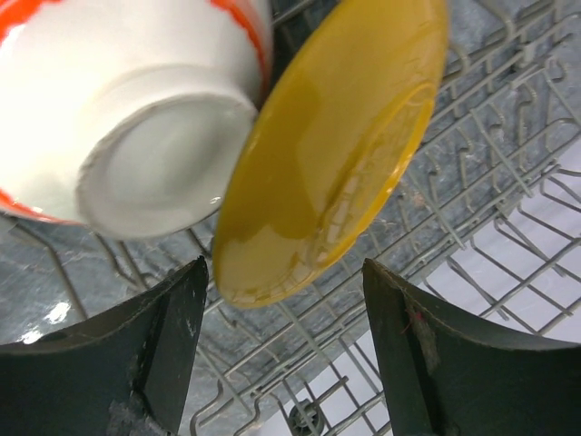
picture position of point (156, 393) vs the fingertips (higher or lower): Lower
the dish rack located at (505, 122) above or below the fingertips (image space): Above
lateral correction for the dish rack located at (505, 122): Right
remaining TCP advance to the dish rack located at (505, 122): 5.7 in
